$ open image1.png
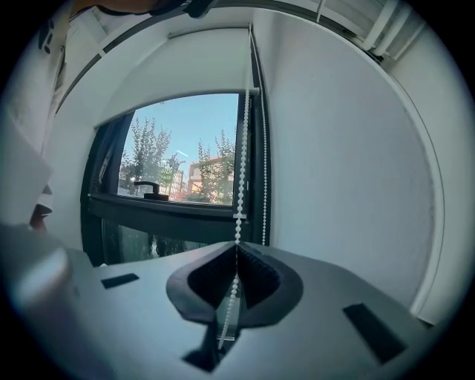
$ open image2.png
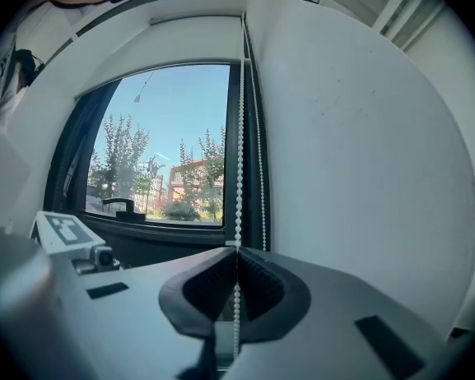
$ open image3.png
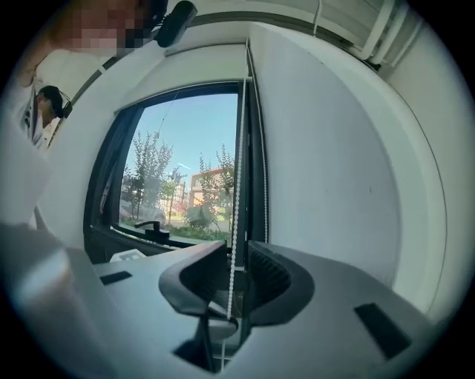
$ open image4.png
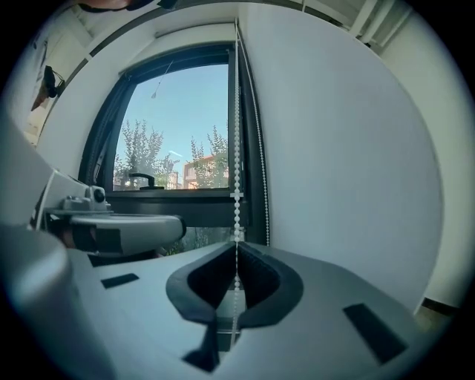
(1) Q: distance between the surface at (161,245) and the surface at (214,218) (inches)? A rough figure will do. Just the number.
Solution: 8
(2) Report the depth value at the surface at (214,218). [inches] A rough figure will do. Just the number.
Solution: 11
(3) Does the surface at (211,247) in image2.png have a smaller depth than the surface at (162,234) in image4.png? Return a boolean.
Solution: false
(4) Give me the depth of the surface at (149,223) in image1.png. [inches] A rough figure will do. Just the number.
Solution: 11
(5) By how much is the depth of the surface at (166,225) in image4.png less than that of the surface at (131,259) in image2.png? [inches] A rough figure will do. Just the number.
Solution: 6
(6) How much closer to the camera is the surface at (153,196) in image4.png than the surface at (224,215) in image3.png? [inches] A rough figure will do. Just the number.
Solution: 5
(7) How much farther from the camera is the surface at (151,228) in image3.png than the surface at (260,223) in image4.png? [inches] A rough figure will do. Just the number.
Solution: 5
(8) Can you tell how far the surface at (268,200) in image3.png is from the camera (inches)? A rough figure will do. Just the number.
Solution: 10
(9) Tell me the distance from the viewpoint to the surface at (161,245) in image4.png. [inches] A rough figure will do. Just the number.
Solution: 3
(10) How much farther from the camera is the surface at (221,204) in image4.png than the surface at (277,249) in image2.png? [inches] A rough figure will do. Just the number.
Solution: 3
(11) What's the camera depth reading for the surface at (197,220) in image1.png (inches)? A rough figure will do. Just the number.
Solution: 11
